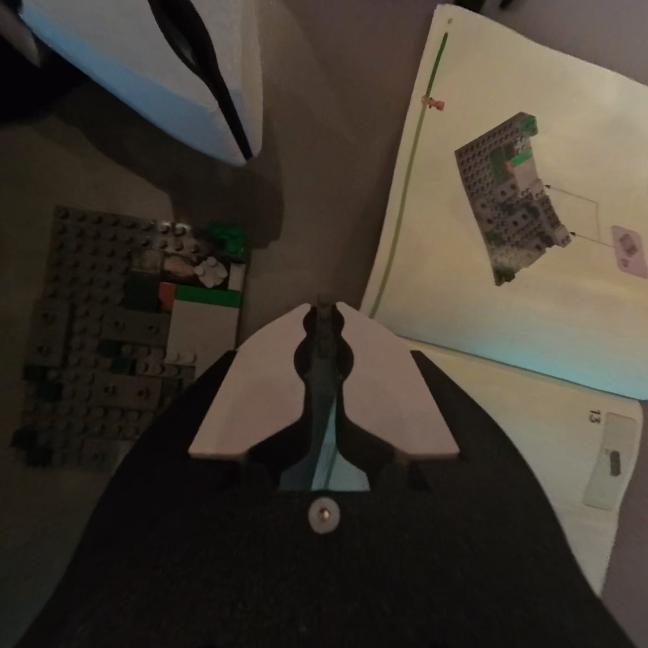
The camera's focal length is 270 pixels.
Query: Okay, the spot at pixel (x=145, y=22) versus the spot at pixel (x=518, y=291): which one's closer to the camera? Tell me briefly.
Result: The spot at pixel (x=145, y=22) is closest.
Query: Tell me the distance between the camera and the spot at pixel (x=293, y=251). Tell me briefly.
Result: About 15.0 cm from the camera.
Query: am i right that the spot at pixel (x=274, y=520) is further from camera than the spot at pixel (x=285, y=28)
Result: Nope
